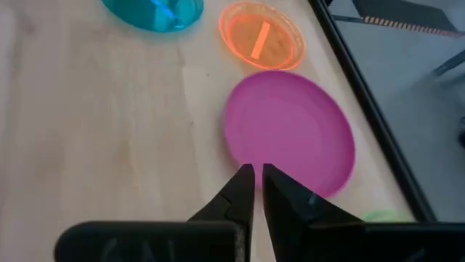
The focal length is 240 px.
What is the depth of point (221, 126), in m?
0.307
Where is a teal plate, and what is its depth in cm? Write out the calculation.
Location: (157, 15)
Edge pixels: (117, 16), (199, 16)
Apparent size = 199 - 117 = 82 px
Real size: about 11.9 cm
Distance = focal length * real size / apparent size = 240 * 11.9 / 82 = 34.8 cm
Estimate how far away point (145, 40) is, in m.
0.329
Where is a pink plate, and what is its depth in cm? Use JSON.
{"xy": [288, 131], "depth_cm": 33.2}
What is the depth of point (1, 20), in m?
0.279
